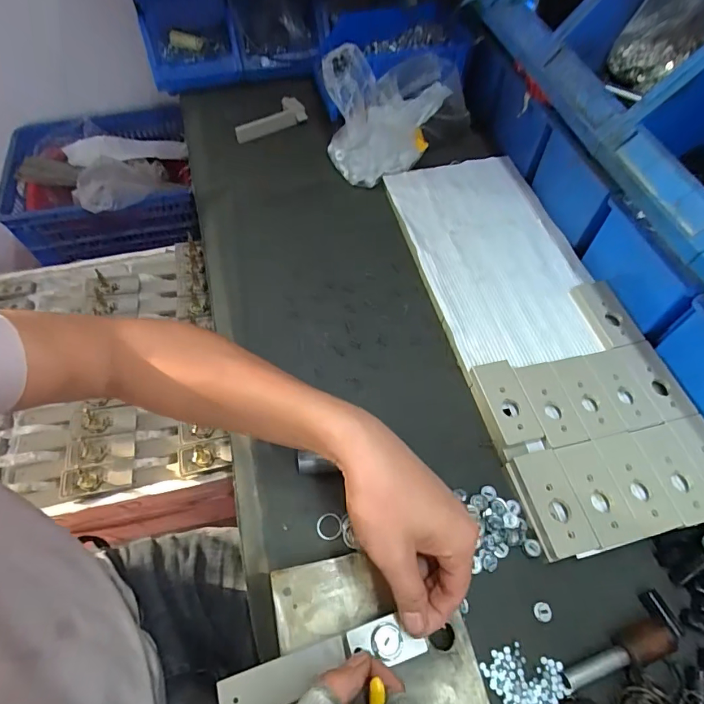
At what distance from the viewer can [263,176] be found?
0.69 m

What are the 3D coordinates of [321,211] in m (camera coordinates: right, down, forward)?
(-0.047, -0.215, 0.664)

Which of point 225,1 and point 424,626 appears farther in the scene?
point 225,1

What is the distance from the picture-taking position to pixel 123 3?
704 mm

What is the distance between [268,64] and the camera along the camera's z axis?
0.76 meters

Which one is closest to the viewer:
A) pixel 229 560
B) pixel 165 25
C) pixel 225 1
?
pixel 229 560

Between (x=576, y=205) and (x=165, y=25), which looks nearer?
(x=576, y=205)

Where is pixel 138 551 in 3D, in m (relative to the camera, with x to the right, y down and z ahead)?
(-0.256, 0.239, 0.522)

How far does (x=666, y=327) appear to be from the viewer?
1.578ft

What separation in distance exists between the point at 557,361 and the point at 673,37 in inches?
14.97

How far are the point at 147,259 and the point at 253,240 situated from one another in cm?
34.4

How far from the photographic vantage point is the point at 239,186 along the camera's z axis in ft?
2.21

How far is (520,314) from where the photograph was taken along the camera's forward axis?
1.733 feet

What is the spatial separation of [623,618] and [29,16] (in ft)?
4.46

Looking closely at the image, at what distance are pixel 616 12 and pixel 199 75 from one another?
2.056 ft

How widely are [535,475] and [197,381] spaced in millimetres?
319

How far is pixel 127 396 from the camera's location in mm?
360

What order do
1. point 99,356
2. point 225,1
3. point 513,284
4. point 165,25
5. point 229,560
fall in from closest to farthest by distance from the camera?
point 99,356 < point 229,560 < point 513,284 < point 225,1 < point 165,25

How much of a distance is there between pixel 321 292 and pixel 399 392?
0.557ft

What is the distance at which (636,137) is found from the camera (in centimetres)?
42.3

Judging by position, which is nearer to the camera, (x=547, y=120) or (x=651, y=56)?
(x=651, y=56)

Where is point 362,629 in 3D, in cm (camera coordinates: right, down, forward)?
(0.8, 19.9, 31.4)

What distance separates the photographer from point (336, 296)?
0.55 m
